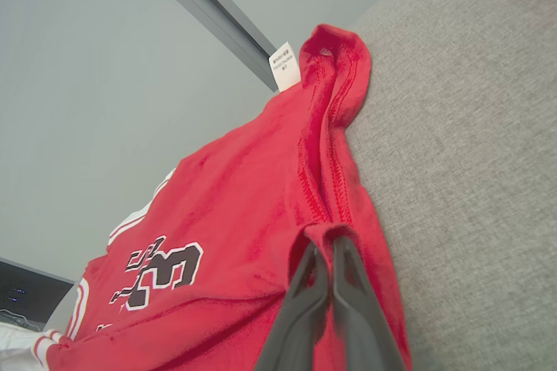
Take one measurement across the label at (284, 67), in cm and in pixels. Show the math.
True size ≈ 3.1 cm
Opposite edges: (278, 49), (291, 85)
Apparent size = √((291 − 278)² + (85 − 49)²) = 38 px
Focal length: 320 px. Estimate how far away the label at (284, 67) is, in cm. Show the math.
Depth = focal length × true size ÷ apparent size = 320 × 3.1 ÷ 38 = 26.1 cm
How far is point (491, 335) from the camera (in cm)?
9.1
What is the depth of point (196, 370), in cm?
15.8
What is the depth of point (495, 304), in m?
0.09
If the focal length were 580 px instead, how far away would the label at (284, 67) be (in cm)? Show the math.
Depth = focal length × true size ÷ apparent size = 580 × 3.1 ÷ 38 = 47.3 cm
